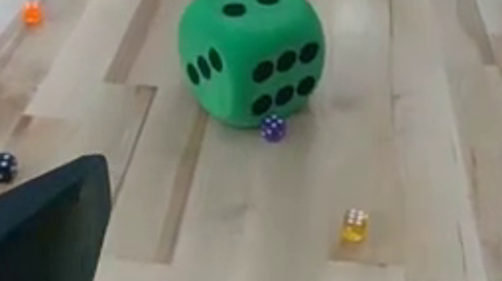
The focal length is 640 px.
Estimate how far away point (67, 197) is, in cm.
8.9
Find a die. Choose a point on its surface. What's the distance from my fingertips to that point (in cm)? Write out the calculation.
Where the fingertips would meet: pixel (338, 177), depth ≈ 11.0 cm
Die: pixel (251, 56), depth ≈ 40.0 cm
Forward = object depth − fingertip depth = 40.0 − 11.0 = 29.0 cm
Right of the fingertips ≈ -2.8 cm
Down from the fingertips ≈ -2.6 cm
Distance = √(forward² + right² + down²) = √(29.0² + (-2.8)² + (-2.6)²) = 29.3 cm
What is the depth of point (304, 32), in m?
0.415
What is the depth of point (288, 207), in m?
0.393
